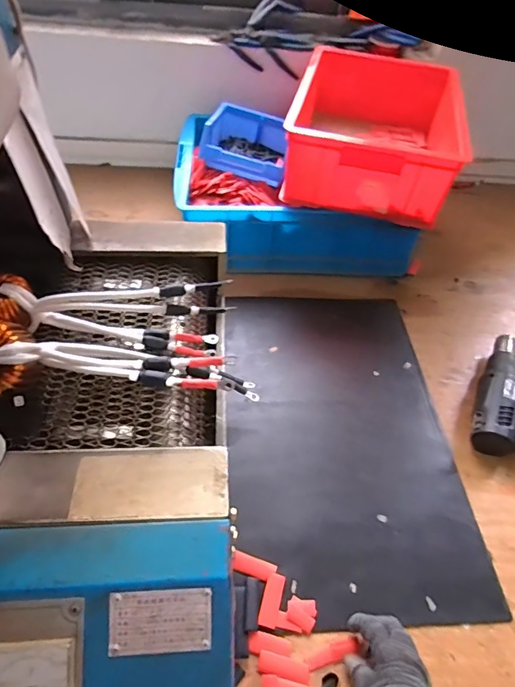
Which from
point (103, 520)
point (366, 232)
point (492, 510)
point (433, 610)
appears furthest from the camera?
point (366, 232)

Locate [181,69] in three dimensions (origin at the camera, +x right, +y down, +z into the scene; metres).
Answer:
(-0.175, -0.633, 1.017)

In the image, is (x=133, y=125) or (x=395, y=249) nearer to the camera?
(x=395, y=249)

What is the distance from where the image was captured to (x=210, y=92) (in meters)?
1.046

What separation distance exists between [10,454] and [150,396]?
14.9cm

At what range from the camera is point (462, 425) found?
2.406ft

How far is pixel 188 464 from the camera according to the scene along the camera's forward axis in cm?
43.0

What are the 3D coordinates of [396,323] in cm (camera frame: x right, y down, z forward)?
(27.3, -3.9, 86.0)

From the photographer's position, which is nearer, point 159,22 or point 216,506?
point 216,506

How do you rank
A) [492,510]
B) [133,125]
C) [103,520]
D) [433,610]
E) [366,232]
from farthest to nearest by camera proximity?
[133,125]
[366,232]
[492,510]
[433,610]
[103,520]

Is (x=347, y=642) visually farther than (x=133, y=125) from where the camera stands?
No

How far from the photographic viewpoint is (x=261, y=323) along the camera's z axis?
0.843 metres

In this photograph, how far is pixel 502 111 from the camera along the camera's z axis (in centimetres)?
125.4

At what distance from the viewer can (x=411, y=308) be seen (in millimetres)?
896

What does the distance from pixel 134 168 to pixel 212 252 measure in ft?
2.412

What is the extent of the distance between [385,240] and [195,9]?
667 millimetres

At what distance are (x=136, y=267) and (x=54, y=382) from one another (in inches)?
8.16

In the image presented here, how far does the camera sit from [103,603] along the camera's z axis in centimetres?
36.1

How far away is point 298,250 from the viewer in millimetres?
896

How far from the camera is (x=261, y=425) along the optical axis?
2.346 ft

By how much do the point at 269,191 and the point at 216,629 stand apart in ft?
2.483

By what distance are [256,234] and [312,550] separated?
1.844ft

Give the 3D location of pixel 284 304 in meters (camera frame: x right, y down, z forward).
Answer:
(0.053, -0.078, 0.872)
